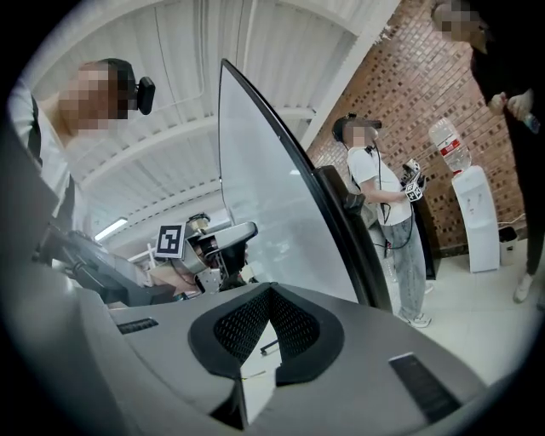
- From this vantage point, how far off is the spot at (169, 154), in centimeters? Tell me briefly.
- The spot at (169, 154) is at a depth of 175 cm.
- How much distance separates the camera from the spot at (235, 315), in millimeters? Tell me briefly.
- The camera is separated from the spot at (235, 315) by 65 mm.
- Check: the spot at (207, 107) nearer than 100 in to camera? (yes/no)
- Yes.
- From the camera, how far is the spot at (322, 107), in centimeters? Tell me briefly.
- The depth of the spot at (322, 107) is 177 cm.
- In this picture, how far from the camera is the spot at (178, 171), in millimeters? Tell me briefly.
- The camera is separated from the spot at (178, 171) by 2208 mm.
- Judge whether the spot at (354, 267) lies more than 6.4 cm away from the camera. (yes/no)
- Yes.
